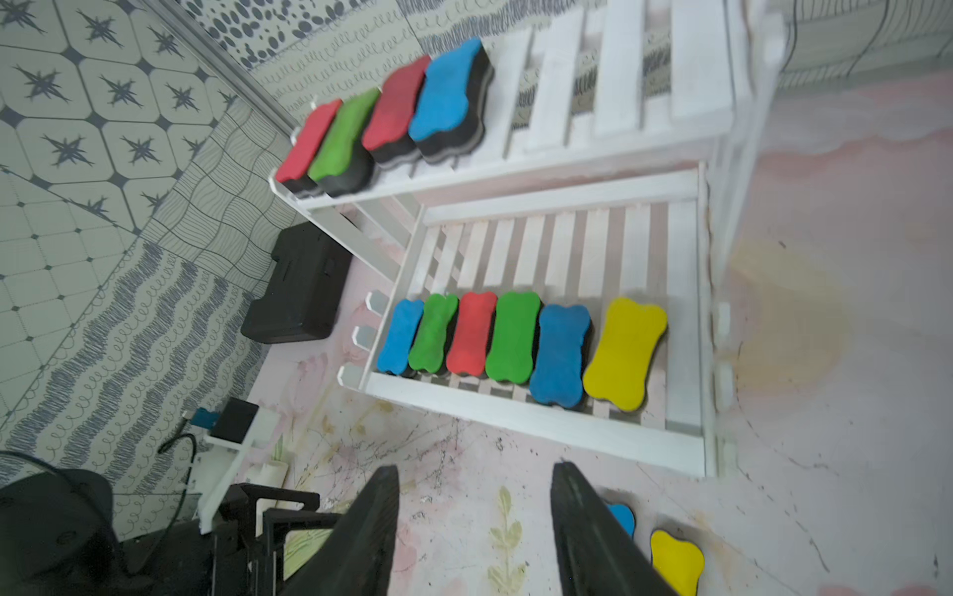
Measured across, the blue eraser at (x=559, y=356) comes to 3.3 centimeters.
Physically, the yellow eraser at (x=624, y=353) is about 6.6 centimeters in length.
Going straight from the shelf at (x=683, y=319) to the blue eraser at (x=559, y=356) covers 8.9 centimeters.
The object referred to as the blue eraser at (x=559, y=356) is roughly 6.8 centimeters long.
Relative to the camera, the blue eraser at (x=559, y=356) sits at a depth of 24.2 centimeters.
